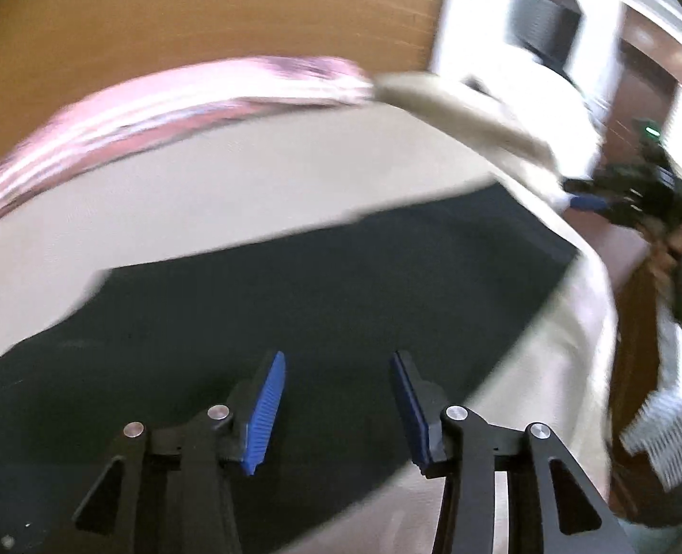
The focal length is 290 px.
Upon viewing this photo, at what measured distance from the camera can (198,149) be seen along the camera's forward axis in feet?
1.078

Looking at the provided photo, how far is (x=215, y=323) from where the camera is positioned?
181 millimetres

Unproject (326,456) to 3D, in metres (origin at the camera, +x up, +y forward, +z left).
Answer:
(-0.098, 0.139, 0.008)

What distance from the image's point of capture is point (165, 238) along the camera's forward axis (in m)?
0.227

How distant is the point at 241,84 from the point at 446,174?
34.2 cm

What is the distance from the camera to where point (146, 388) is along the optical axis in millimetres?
134

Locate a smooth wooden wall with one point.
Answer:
[191, 19]

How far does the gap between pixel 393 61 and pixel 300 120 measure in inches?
17.16

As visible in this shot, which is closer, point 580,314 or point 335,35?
point 580,314

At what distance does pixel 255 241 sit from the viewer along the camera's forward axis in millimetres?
237

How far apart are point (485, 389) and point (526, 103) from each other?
97.9 centimetres

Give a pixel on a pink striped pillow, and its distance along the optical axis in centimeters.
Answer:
(153,115), 30.5 centimeters

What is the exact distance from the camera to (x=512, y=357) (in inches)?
8.13

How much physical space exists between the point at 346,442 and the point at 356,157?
0.334 meters

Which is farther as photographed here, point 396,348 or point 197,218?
point 197,218

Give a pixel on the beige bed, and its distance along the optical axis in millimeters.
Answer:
(220, 205), 265 millimeters

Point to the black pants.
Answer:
(334, 301)

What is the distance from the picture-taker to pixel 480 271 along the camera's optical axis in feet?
0.868

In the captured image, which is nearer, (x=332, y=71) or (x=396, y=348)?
(x=396, y=348)

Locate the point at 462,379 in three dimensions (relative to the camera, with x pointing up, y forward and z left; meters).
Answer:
(-0.073, 0.188, -0.087)

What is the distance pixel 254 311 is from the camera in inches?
7.65
